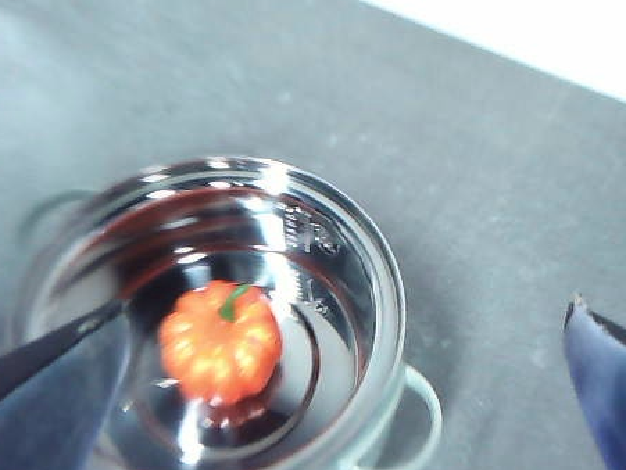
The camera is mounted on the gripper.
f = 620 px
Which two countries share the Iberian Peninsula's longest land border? Spain and Portugal share the longest land border on the Iberian Peninsula.
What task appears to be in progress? Placing or retrieving an object in a container
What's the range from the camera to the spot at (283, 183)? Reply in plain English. It's about 42.9 cm away.
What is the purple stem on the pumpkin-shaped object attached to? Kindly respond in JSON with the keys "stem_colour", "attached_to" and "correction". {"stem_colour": "green", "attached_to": "the top of the orange pumpkin-shaped object", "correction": "The stem is green, not purple."}
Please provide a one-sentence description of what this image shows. A camera mounted by a gripper looks down at a shiny metal pot on a grey surface, with a small orange pumpkin-shaped object inside it.
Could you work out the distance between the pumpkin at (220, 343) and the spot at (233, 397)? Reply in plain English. About 3.6 cm, straight-line.
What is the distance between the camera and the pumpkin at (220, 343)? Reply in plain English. I'd say 40.8 cm.
